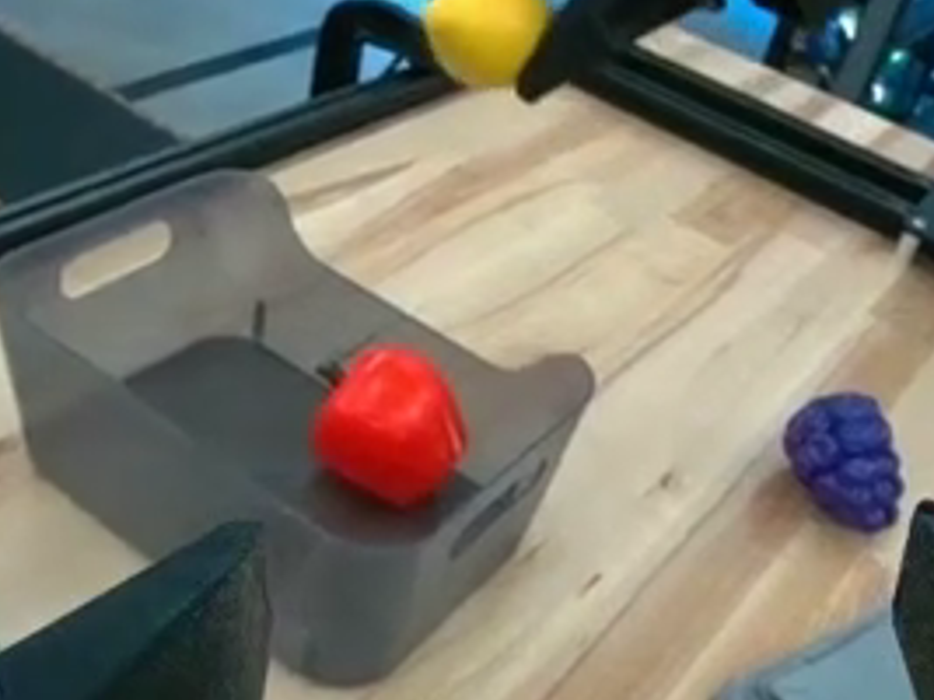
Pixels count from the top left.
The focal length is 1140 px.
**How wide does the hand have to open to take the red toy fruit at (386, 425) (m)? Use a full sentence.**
The red toy fruit at (386, 425) is roughly 0.054 metres across.

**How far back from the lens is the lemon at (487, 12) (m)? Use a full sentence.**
Measured from the camera, the lemon at (487, 12) is 0.382 metres away.

